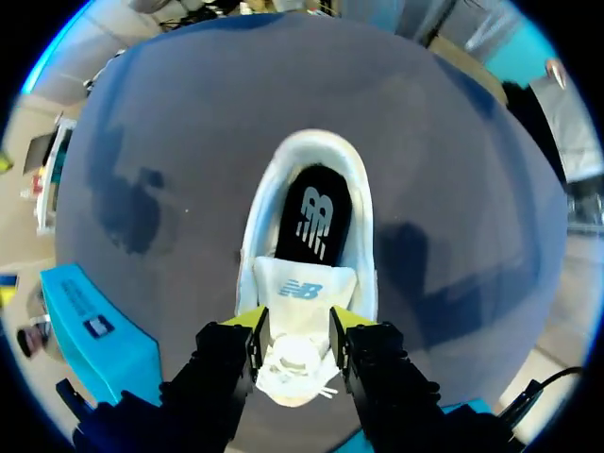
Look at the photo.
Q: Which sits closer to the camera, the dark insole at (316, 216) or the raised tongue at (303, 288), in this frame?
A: raised tongue
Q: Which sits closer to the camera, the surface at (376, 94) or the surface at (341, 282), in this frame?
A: surface at (341, 282)
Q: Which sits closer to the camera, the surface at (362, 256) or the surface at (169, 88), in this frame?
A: surface at (362, 256)
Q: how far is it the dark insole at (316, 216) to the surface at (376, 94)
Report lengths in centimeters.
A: 18.7
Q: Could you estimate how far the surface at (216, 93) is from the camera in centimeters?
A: 21.4
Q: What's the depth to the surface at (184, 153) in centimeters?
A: 22.2
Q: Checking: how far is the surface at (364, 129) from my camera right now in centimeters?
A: 20.5
